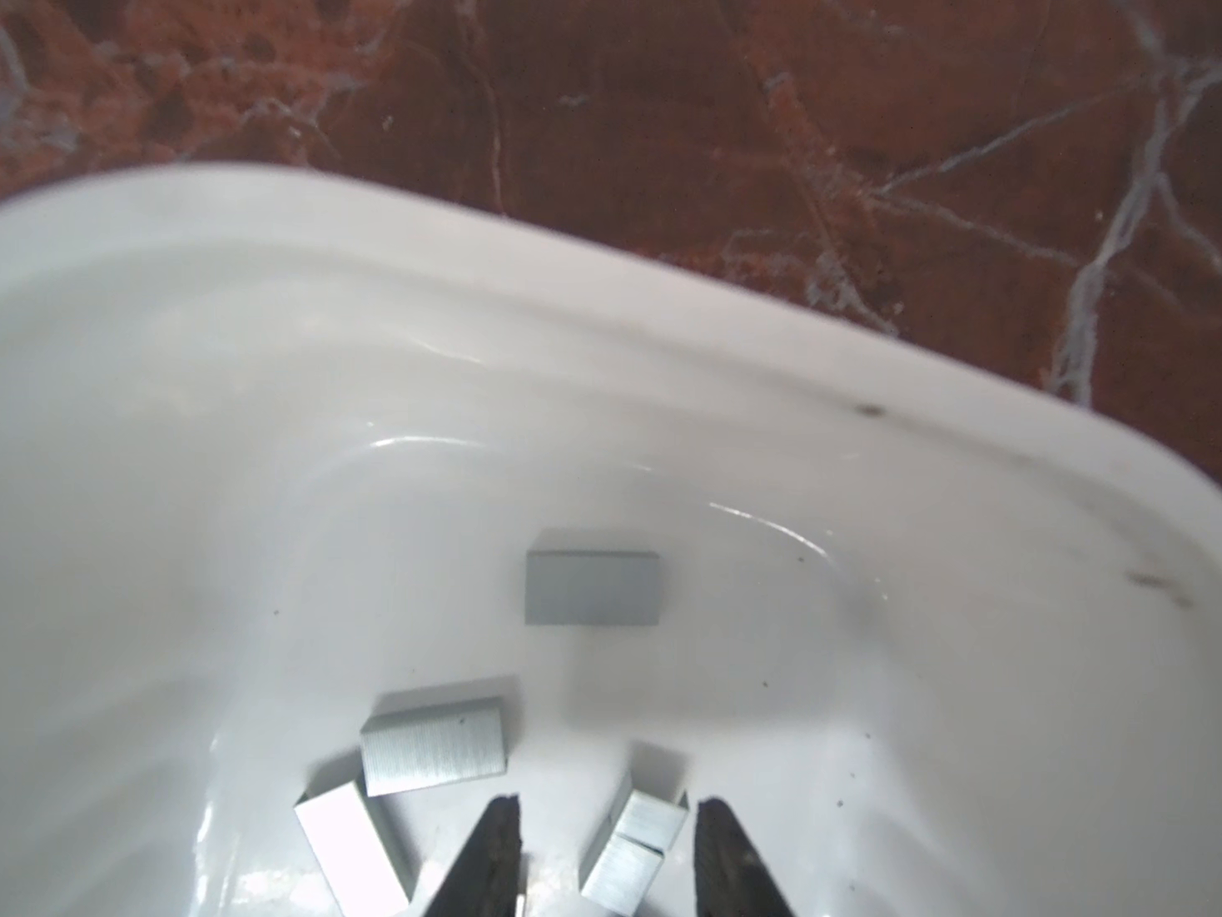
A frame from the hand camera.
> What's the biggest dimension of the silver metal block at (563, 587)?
Roughly 1.1 in at its longest.
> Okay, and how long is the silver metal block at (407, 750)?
That's around 1.1 in.
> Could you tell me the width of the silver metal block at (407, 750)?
Around 0.6 in, I'd say.
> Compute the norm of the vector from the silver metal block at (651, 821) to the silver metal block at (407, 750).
About 2.0 in, straight-line.
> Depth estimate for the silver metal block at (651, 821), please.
About 4.6 in.
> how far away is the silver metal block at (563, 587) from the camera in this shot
Its depth is about 4.4 in.
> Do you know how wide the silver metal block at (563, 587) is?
It's about 0.6 in across.
